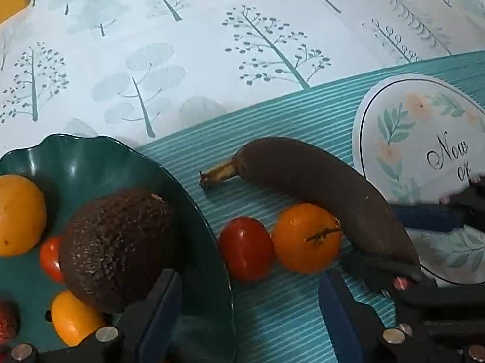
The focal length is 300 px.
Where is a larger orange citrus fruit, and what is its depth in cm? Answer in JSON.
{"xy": [306, 236], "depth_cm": 15.5}
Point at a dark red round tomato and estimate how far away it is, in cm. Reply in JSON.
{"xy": [243, 243], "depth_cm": 16.0}
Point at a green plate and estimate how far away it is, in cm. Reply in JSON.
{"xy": [73, 171], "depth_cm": 18.4}
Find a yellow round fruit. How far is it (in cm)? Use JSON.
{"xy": [10, 205], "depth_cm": 14.2}
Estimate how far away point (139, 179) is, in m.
0.176
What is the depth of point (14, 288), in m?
0.162
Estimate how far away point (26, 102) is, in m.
0.223
